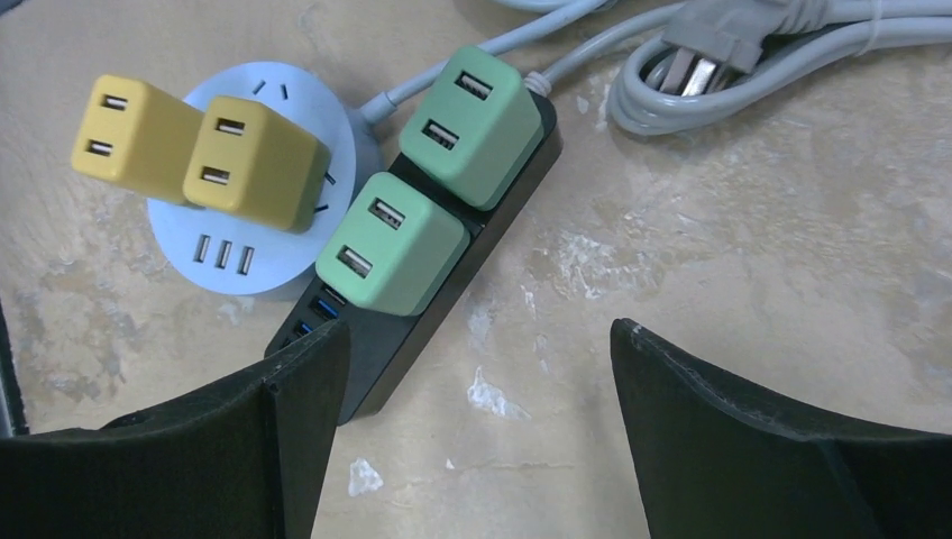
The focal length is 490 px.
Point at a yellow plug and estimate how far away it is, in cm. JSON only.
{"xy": [137, 135], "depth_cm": 18.0}
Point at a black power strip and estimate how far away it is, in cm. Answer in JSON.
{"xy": [387, 337], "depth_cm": 19.3}
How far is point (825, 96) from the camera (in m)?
0.20
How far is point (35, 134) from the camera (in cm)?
28.6
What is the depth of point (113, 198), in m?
0.27
